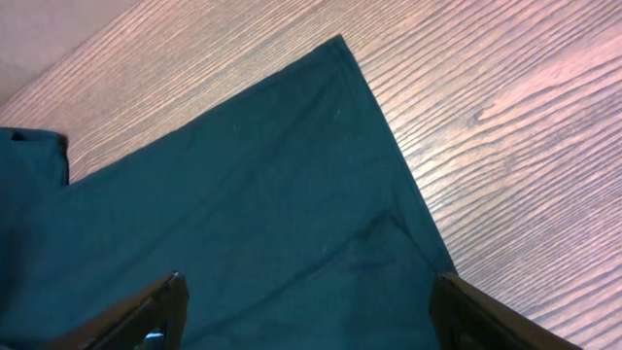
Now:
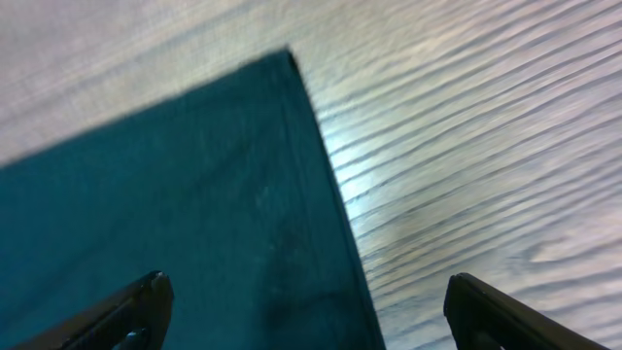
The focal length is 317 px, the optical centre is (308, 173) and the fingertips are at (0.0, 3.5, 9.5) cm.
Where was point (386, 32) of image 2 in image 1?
[383, 18]
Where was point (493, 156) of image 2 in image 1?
[450, 71]
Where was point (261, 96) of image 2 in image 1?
[329, 62]
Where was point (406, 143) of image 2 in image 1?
[402, 73]
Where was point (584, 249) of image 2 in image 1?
[504, 108]
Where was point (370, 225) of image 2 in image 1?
[390, 117]
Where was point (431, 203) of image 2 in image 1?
[421, 100]
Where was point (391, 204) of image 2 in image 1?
[399, 105]
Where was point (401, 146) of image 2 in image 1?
[400, 75]
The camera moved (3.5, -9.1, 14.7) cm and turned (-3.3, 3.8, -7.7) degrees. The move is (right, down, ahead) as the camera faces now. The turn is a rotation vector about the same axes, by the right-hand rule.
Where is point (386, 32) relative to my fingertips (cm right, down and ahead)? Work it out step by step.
Same point in image 1: (383, 18)
Lens distortion: small
With the camera's turn undone = (383, 18) rotated by (3.3, -3.8, 7.7) degrees = (384, 8)
Shift in y = 8 − 32 = -24 px
Pixels from centre = 8 − 173 = -165 px
Depth = (focal length × move down − pixels from centre × move ahead) / shift = (317 × (-9.1) − (-165) × 14.7) / (-24) = (-2884.7 − (-2425.5)) / (-24) = -459.2 / (-24) = 19.1 cm
Right of the camera = (x − centre x) × depth / focal length = (386 − 308) × 19.1 / 317 = 4.7 cm
Down from the camera = (y − centre y) × depth / focal length = (32 − 173) × 19.1 / 317 = -8.5 cm
From the fingertips = (right, down, depth) − fingertips = (4.7, -8.5, 19.1) − (0.0, 3.5, 9.5) = (4.7, -12.0, 9.6) cm
If I closed now, would that point be between the fingertips? no
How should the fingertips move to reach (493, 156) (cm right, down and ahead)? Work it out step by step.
Same point in image 1: (450, 71)
Lens distortion: small
With the camera's turn undone = (450, 71) rotated by (3.3, -3.8, 7.7) degrees = (441, 72)
Shift in y = 72 − 156 = -84 px
Pixels from centre = 72 − 173 = -101 px
Depth = (focal length × move down − pixels from centre × move ahead) / shift = (317 × (-9.1) − (-101) × 14.7) / (-84) = (-2884.7 − (-1484.7)) / (-84) = -1400 / (-84) = 16.7 cm
Right of the camera ≈ 9.9 cm
Down from the camera ≈ -0.9 cm
From the fingertips = (right, down, depth) − fingertips = (9.9, -0.9, 16.7) − (0.0, 3.5, 9.5) = (9.9, -4.4, 7.2) cm
If I closed now, would that point be between the fingertips? no
